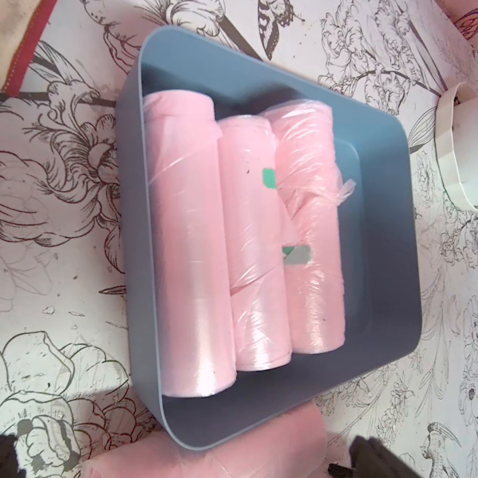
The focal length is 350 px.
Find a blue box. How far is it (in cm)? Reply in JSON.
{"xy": [181, 60], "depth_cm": 17.9}
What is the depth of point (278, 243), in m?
0.190
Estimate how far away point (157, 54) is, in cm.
17.1
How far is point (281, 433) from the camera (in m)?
0.186
